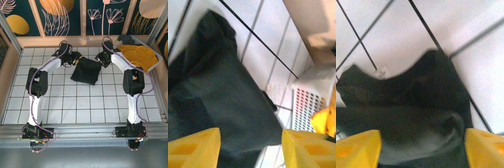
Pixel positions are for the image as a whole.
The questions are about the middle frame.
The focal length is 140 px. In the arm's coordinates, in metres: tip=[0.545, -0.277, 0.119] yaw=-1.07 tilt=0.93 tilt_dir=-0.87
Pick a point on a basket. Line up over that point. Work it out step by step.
Basket: at (308, 105)
Going straight down, the gripper lands at: (181, 100)
Offset right in the picture ≈ 0.307 m
Offset up in the picture ≈ -0.106 m
Picture right, in the arm's axes = (cos(yaw), sin(yaw)) = (cos(-1.07), sin(-1.07)) = (0.480, -0.877)
Picture up, in the arm's axes = (-sin(yaw), cos(yaw)) = (0.877, 0.480)
Move = offset right · picture right + offset up · picture up = 0.307 · (0.480, -0.877) + (-0.106) · (0.877, 0.480) = (0.054, -0.320) m
Target = tip + move = (0.545, -0.277) + (0.054, -0.320) = (0.599, -0.597) m
Length of the move = √(0.054² + (-0.320)²) = 0.325 m
Lined up already (within 0.02 m)? 0.325 ≥ 0.02, so no
